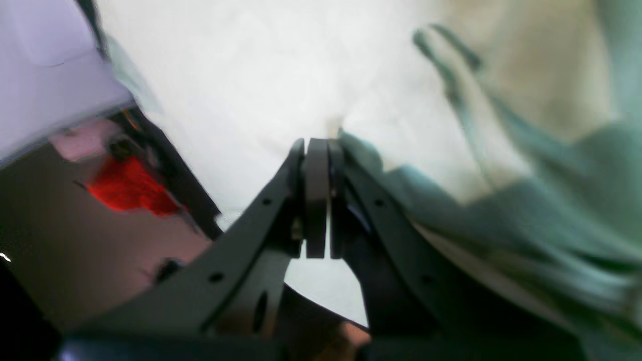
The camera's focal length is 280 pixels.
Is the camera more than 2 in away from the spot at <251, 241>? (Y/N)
Y.
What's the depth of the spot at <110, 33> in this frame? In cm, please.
Roughly 33.1 cm from the viewpoint.
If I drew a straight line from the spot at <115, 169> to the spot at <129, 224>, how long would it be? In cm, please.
They're about 137.1 cm apart.
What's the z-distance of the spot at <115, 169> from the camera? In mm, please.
Around 1306 mm.
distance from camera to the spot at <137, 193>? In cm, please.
Around 141.2 cm.
